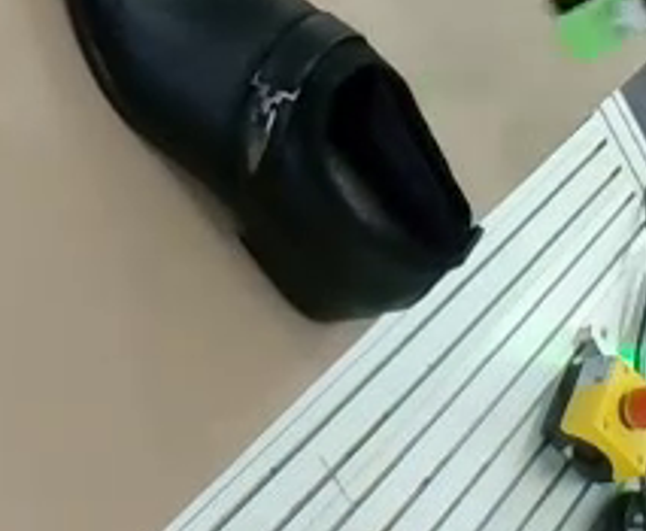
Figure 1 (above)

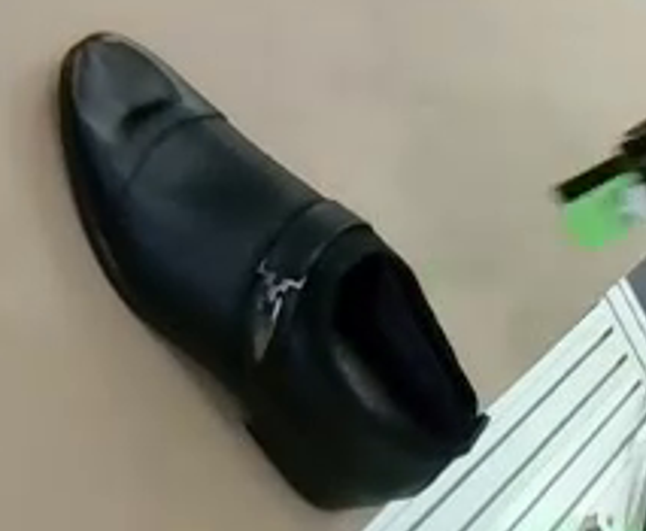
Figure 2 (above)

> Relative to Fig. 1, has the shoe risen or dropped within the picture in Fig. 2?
Dropped
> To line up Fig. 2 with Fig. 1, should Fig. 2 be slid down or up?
Up
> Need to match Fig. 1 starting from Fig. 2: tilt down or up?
Down
